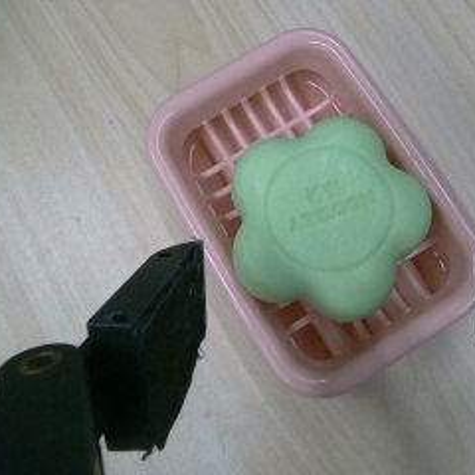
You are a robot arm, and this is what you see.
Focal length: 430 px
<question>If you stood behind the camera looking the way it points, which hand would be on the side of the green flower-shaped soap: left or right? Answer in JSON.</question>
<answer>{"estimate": "right"}</answer>
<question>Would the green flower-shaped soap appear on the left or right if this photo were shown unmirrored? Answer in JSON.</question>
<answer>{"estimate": "right"}</answer>
